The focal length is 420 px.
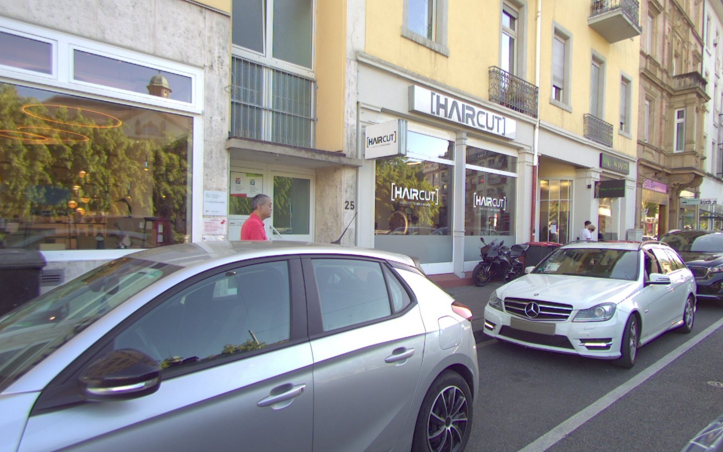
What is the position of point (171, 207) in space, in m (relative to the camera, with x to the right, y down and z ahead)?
(-3.33, -0.31, 7.42)

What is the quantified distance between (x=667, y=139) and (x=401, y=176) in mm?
14824

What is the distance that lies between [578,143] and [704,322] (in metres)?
8.19

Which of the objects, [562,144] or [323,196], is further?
[562,144]

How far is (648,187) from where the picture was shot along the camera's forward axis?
18.8 m

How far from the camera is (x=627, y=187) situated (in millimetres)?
14554

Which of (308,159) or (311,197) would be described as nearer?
(308,159)

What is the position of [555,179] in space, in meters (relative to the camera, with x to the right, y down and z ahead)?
(7.99, -1.85, 17.28)

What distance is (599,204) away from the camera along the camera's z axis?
1547cm

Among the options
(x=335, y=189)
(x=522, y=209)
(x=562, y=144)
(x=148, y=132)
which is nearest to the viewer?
(x=335, y=189)

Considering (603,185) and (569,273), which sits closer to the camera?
(569,273)

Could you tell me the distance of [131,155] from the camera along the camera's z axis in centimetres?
976

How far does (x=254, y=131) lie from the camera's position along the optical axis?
294 inches

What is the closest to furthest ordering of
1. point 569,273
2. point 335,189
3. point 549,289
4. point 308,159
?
point 549,289
point 569,273
point 308,159
point 335,189

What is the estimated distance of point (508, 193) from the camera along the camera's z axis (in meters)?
12.1

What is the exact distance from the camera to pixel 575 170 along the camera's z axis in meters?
15.4

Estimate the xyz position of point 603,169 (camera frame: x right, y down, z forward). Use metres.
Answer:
(8.93, -2.02, 15.47)

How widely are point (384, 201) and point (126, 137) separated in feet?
27.8

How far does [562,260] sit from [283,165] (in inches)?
198

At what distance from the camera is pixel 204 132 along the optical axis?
605 centimetres

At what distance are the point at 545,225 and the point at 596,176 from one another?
2.99 meters

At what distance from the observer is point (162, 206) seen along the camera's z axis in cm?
777

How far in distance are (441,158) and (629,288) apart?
5.47m
